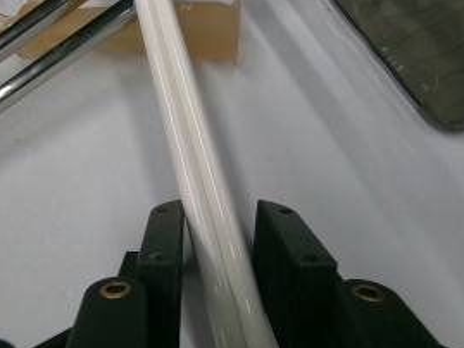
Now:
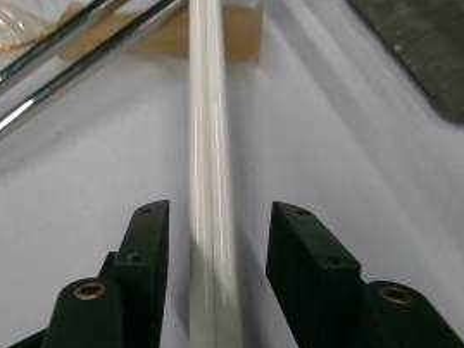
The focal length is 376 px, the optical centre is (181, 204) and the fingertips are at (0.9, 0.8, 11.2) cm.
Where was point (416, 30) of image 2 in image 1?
[403, 31]
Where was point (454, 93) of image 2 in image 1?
[443, 100]
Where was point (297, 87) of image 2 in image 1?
[278, 89]
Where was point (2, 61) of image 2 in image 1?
out of view
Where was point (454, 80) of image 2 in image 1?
[443, 85]
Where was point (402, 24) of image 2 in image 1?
[389, 25]
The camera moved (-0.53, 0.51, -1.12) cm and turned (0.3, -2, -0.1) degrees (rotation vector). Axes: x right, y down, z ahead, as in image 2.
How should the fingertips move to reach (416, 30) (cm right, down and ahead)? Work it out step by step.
Match in image 1: (403, 31)
Lens distortion: small
Corrected for the turn = (403, 31) rotated by (-0.3, 2, 0.1) degrees = (421, 30)
Parallax in x = 421 - 416 = 5 px, too small to triangulate
Depth ~ 12.7 cm
Right of the camera = (x - centre x) * depth / focal length = (416 - 181) * 12.7 / 376 = 7.9 cm
Down from the camera = (y - centre y) * depth / focal length = (30 - 204) * 12.7 / 376 = -5.9 cm
From the fingertips = (right, down, depth) - fingertips = (7.9, -5.9, 12.7) - (0.9, 0.8, 11.2) = (7.0, -6.7, 1.5) cm
Between the fingers? no
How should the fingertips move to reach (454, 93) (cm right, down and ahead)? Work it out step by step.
Match in image 1: (443, 100)
Lens distortion: small
Corrected for the turn = (443, 100) rotated by (-0.3, 2, 0.1) degrees = (463, 100)
Parallax in x = 463 - 454 = 9 px, too small to triangulate
Depth ~ 12.4 cm
Right of the camera = (x - centre x) * depth / focal length = (454 - 181) * 12.4 / 376 = 9.0 cm
Down from the camera = (y - centre y) * depth / focal length = (93 - 204) * 12.4 / 376 = -3.7 cm
From the fingertips = (right, down, depth) - fingertips = (9.0, -3.7, 12.4) - (0.9, 0.8, 11.2) = (8.1, -4.5, 1.2) cm
Between the fingers? no
